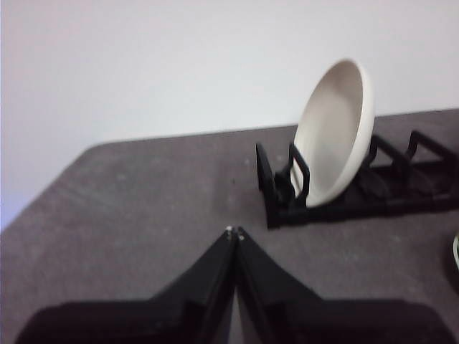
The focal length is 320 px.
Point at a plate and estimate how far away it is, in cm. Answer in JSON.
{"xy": [335, 127], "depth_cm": 44.8}
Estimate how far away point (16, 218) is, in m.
0.503
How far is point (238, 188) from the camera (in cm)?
53.0
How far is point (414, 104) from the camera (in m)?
0.815
